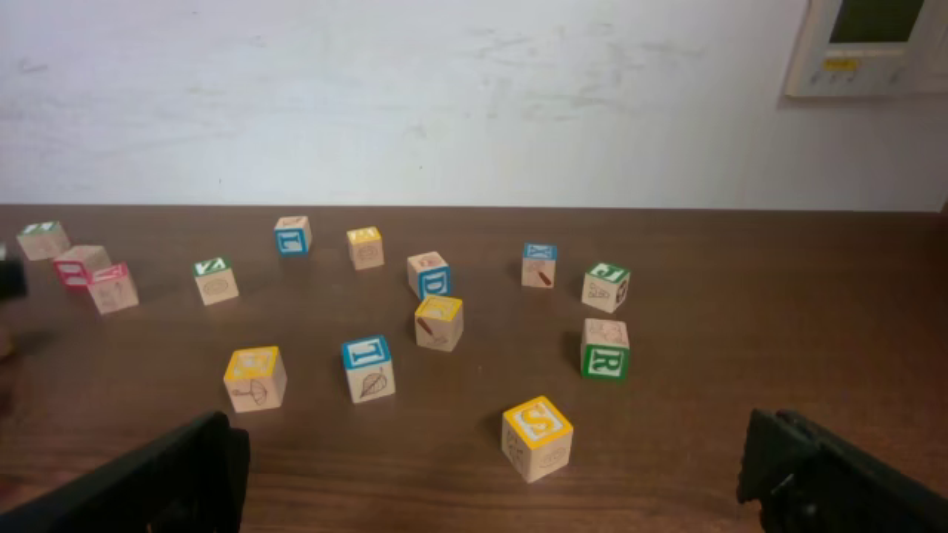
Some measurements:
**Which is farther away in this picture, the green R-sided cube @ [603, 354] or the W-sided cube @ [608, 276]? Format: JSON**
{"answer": "W-sided cube"}

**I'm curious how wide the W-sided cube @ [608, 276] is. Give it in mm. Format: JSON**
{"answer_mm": 35}

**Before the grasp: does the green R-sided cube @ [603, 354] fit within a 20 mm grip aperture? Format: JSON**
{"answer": false}

